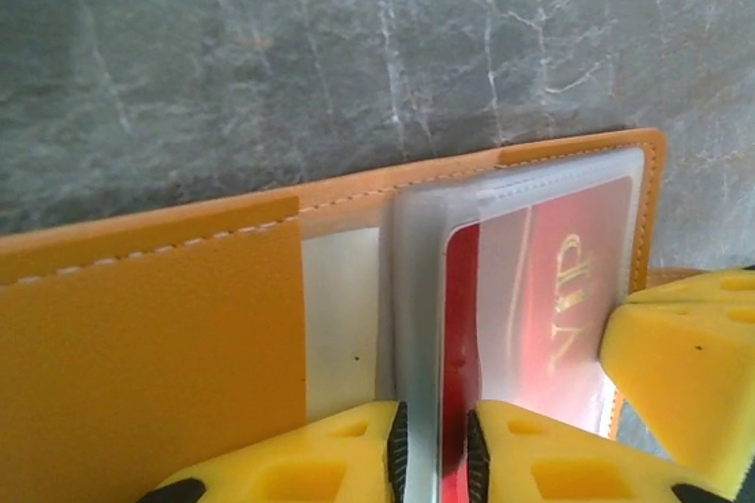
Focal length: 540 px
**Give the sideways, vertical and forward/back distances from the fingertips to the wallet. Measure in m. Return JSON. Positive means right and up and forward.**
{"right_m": -0.031, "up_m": 0.032, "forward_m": -0.018}

